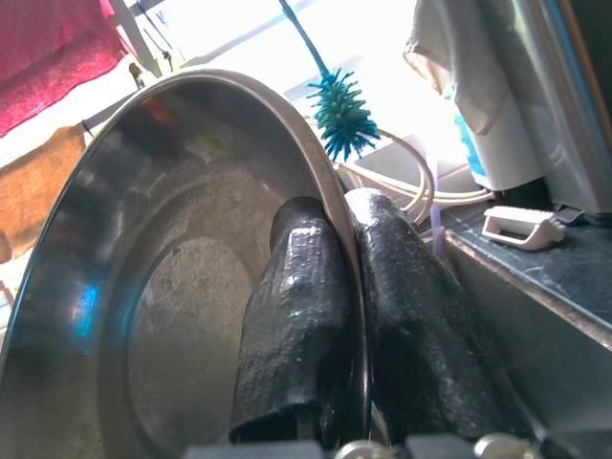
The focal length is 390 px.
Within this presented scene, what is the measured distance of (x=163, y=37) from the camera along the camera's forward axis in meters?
0.534

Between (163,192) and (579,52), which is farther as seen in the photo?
(579,52)

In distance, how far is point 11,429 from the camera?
0.524 ft

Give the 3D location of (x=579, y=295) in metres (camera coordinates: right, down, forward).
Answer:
(0.177, 0.045, 0.239)

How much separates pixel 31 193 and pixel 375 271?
26.89 inches

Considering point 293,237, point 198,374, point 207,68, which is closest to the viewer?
point 293,237

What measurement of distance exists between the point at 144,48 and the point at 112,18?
5.7 cm

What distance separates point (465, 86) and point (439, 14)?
2.96 inches

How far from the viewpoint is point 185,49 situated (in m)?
0.542

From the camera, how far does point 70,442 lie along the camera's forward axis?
0.165 meters

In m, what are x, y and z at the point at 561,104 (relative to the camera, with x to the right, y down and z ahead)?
(0.203, -0.096, 0.293)

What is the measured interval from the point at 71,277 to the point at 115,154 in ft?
0.223

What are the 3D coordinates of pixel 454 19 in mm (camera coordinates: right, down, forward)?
(146, -201, 363)

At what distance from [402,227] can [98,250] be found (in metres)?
0.173

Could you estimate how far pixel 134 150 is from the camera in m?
0.174

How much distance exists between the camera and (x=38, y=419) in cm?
16.6

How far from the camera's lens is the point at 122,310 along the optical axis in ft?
0.625

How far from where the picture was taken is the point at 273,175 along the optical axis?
14.0 cm

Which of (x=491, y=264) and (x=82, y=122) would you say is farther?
(x=82, y=122)

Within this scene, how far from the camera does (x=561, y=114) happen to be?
0.971ft

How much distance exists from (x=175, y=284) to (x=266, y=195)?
6.7 centimetres

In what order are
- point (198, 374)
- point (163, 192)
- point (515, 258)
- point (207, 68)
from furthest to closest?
point (515, 258)
point (163, 192)
point (198, 374)
point (207, 68)

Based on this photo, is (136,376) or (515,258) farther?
(515,258)
